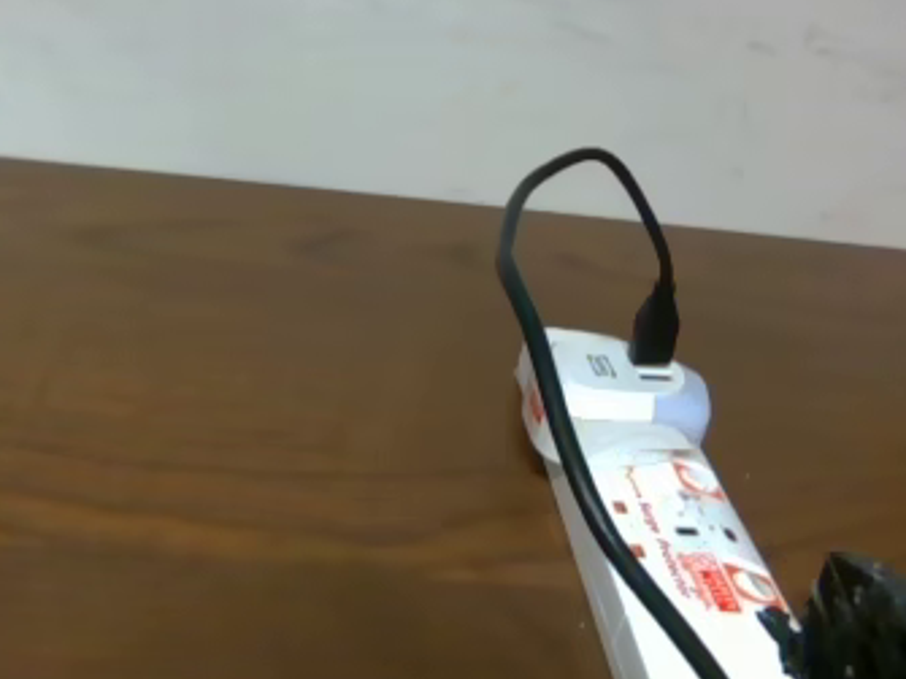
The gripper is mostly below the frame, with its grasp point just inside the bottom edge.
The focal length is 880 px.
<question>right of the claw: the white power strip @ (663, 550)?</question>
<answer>Yes</answer>
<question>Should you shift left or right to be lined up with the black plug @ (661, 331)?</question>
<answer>Right, that's it.</answer>
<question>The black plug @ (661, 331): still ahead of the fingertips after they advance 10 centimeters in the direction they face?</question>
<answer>Yes</answer>
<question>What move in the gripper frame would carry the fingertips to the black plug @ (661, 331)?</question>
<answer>Move 12.1 centimeters right, 7.3 centimeters down and 24.0 centimeters forward.</answer>
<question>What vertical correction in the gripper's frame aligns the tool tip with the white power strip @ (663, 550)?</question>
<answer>The gripper should go 12.1 centimeters down.</answer>
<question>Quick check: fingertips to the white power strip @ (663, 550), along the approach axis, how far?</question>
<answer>About 16.7 centimeters along the axis.</answer>
